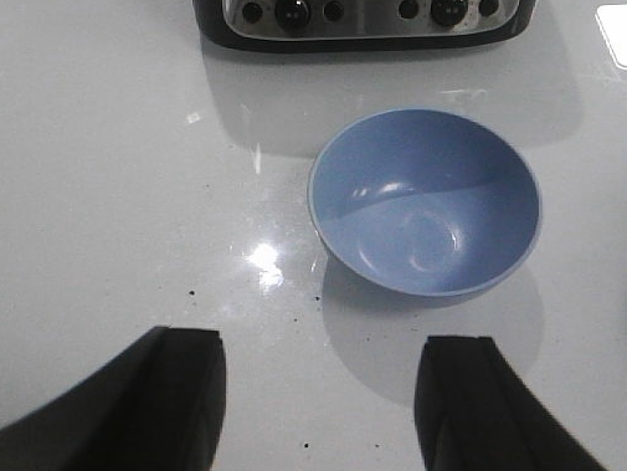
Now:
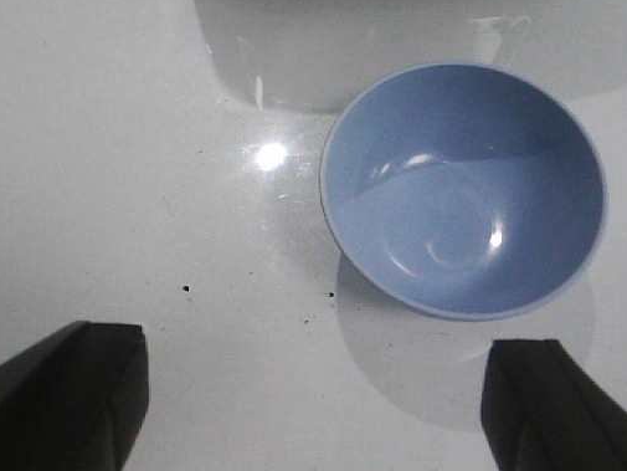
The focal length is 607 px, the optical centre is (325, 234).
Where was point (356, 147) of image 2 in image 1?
[339, 174]
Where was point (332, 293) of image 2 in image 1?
[318, 297]
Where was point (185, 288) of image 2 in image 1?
[191, 293]
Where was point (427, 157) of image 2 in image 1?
[397, 185]
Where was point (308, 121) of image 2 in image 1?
[299, 162]
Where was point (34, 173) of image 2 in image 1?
[65, 201]
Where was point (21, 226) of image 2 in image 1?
[52, 243]
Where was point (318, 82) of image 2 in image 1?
[308, 133]
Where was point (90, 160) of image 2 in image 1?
[114, 192]
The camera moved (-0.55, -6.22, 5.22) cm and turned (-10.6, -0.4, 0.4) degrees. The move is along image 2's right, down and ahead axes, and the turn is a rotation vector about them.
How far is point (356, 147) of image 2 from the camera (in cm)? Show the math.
Match in image 1: (339, 174)
Lens distortion: small
Corrected for the turn = (339, 174) rotated by (10.6, 0.4, -0.4) degrees = (343, 57)
Parallax in y = 57 - 147 = -90 px
Pixels from centre = 57 - 234 = -177 px
Depth = (focal length * move down - pixels from centre * move ahead) / parallax = (607 * (-6.22) - (-177) * 5.22) / (-90) = (-3775.54 - (-923.94)) / (-90) = -2851.6 / (-90) = 31.7 cm
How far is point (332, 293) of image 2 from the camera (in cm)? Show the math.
Match in image 1: (318, 297)
Lens distortion: small
Corrected for the turn = (318, 297) rotated by (10.6, 0.4, -0.4) degrees = (322, 184)
Parallax in y = 184 - 293 = -109 px
Pixels from centre = 184 - 234 = -50 px
Depth = (focal length * move down - pixels from centre * move ahead) / parallax = (607 * (-6.22) - (-50) * 5.22) / (-109) = (-3775.54 - (-261)) / (-109) = -3514.54 / (-109) = 32.2 cm
